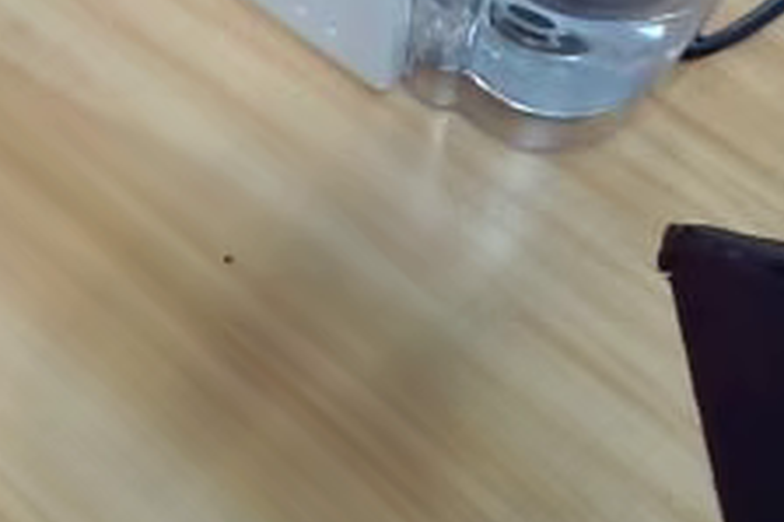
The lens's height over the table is 12.3 in.
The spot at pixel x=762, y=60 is 0.0 in above the table.
